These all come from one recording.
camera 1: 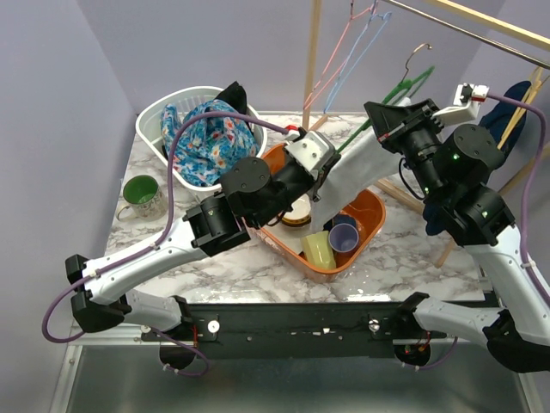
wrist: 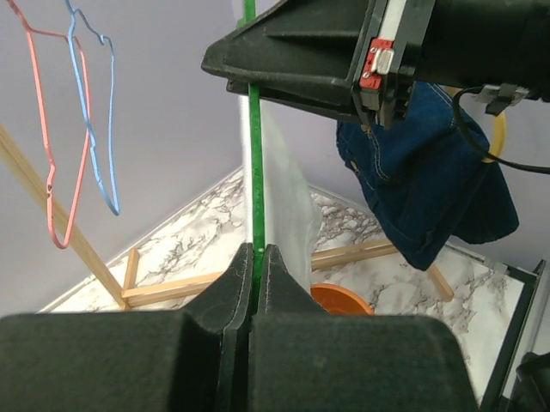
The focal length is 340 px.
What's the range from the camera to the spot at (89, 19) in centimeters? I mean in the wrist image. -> 55.6 centimetres
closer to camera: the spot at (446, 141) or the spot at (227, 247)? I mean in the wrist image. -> the spot at (446, 141)
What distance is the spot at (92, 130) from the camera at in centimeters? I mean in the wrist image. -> 63.0 centimetres
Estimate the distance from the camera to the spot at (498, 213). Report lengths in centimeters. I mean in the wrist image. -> 40.2 centimetres
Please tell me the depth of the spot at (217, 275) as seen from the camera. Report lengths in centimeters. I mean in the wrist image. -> 67.0 centimetres
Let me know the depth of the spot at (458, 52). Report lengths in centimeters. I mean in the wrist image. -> 13.8 centimetres
